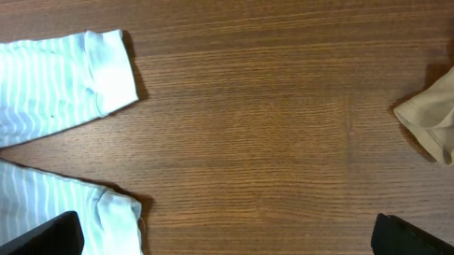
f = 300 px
Relative to where the hand is now, is the white cuff at [105, 48] left or right? -> Left.
Does the TCP fall short of the white cuff at [105, 48] after 40 centimetres along its heading? Reply YES or NO. -> NO.
How far do I shift left or right to line up with the garment at [24, 89], in centimetres? -> Left 20 centimetres.
